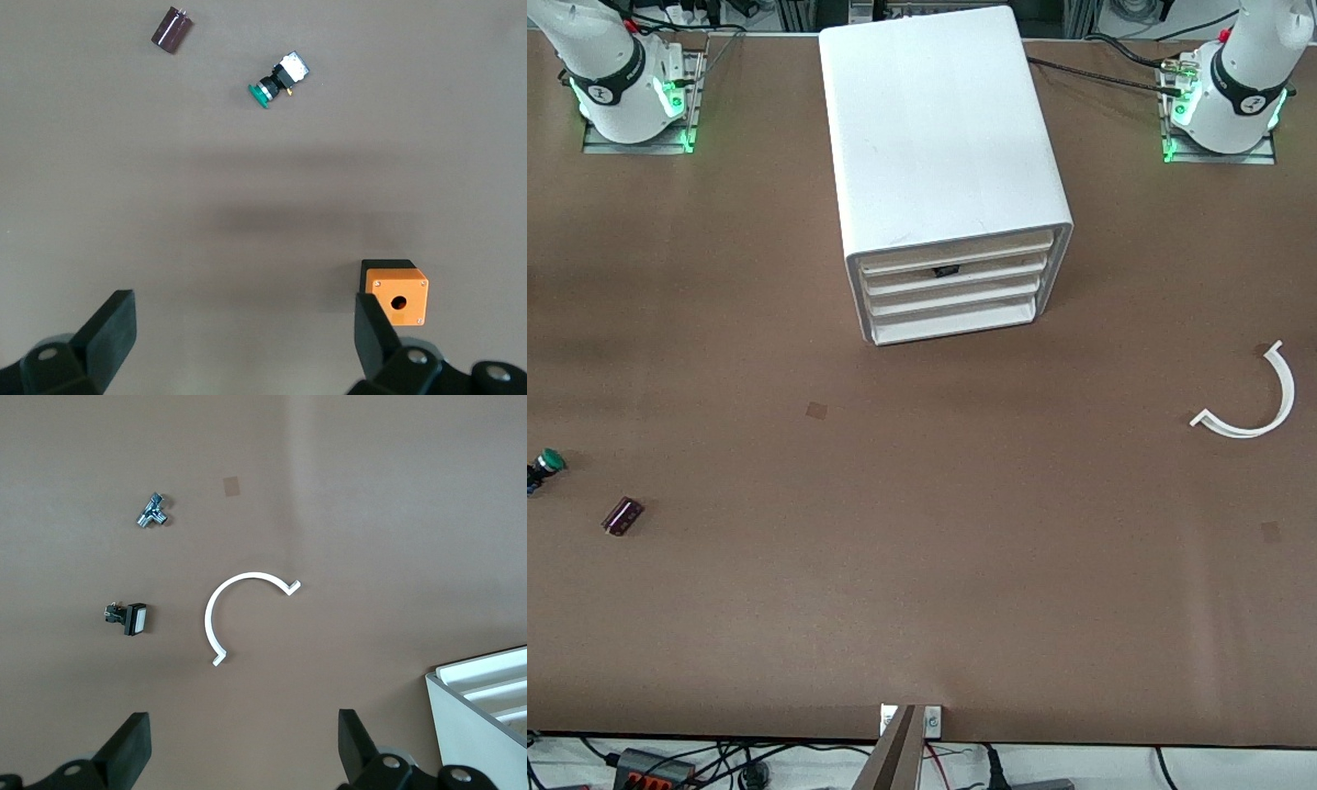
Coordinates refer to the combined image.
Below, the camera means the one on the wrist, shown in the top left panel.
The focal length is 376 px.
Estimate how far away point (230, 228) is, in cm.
55.2
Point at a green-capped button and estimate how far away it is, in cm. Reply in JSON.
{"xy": [277, 83], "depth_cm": 49.2}
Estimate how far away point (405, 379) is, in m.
0.096
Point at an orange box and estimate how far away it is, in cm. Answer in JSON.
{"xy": [396, 294], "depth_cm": 51.3}
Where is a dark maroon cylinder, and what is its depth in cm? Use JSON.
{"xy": [172, 28], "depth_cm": 47.3}
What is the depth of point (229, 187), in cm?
53.9
